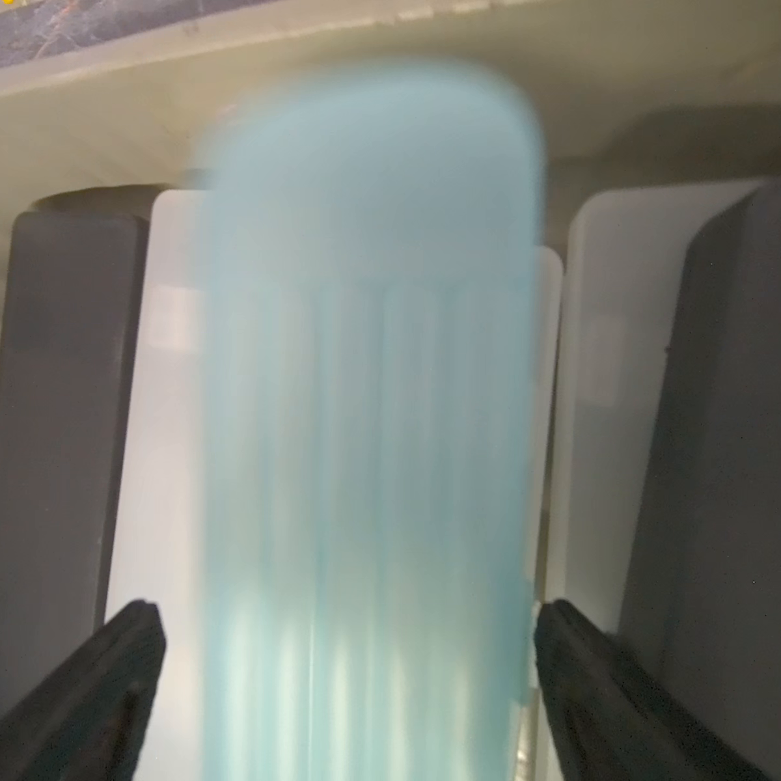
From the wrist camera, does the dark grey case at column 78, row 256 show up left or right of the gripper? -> left
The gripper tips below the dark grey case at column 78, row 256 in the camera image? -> yes
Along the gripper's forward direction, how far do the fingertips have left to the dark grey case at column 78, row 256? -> 9.5 cm
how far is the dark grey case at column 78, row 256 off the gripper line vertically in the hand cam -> up: 5.6 cm
